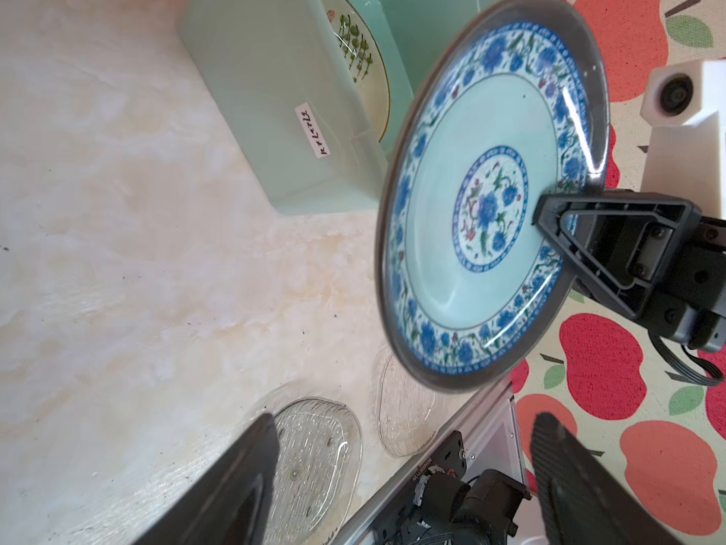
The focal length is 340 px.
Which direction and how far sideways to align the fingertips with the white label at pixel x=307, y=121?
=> Estimate: 7.1 cm left.
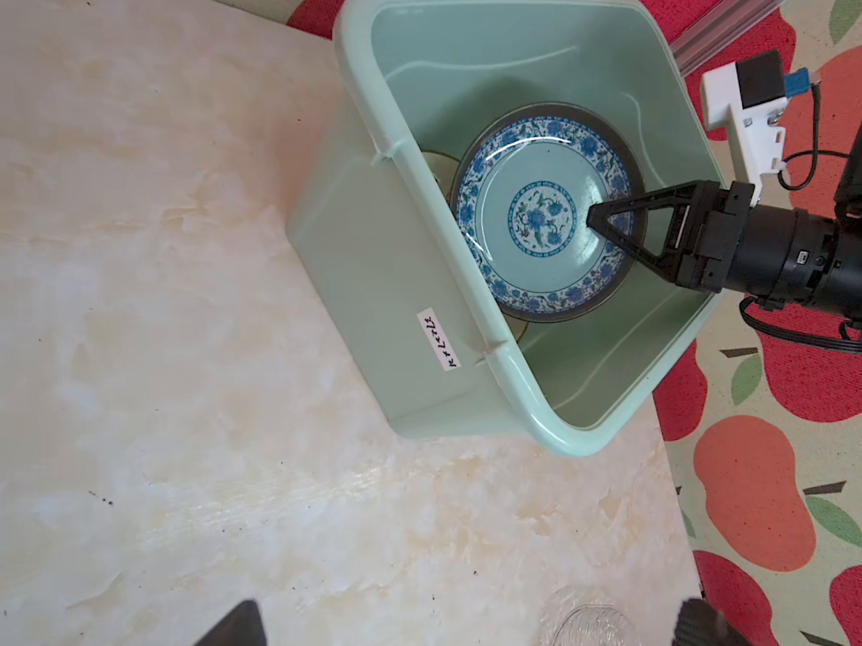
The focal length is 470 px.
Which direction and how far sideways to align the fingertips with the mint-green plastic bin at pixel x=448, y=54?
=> Estimate: 1.2 cm left.
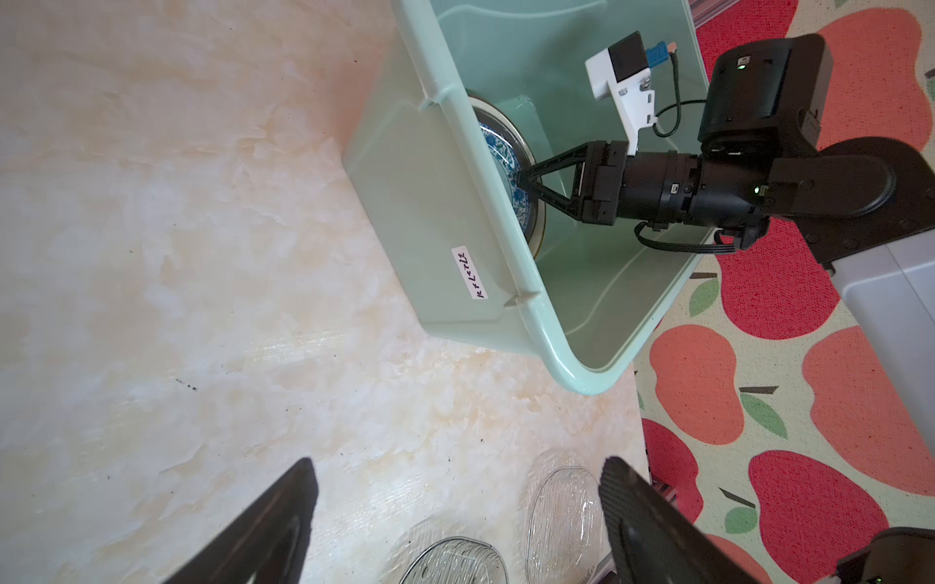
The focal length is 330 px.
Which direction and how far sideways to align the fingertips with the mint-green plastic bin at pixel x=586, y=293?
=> Estimate: 11.9 cm right.
